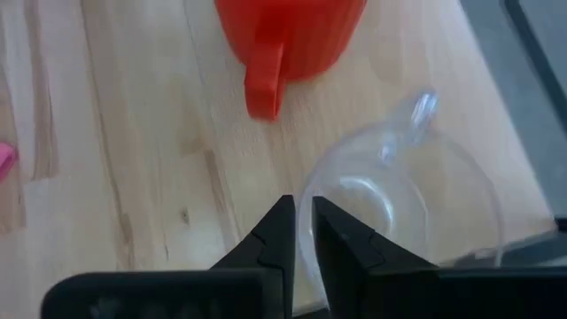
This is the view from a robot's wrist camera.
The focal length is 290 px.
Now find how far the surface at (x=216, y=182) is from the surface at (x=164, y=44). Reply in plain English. 18.9 cm or so.
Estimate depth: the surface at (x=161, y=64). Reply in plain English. It's about 35.9 cm away.
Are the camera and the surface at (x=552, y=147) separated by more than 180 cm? No.
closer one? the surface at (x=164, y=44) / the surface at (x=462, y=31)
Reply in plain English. Pretty sure it's the surface at (x=462, y=31).
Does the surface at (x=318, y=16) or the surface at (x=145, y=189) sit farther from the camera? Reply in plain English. The farther one is the surface at (x=145, y=189).
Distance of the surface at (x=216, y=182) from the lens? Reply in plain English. The surface at (x=216, y=182) sits about 33.4 cm away.
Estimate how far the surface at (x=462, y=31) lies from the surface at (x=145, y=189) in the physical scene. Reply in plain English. I'd say 33.9 cm.
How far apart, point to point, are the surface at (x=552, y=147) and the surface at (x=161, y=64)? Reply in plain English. I'd say 149.0 cm.
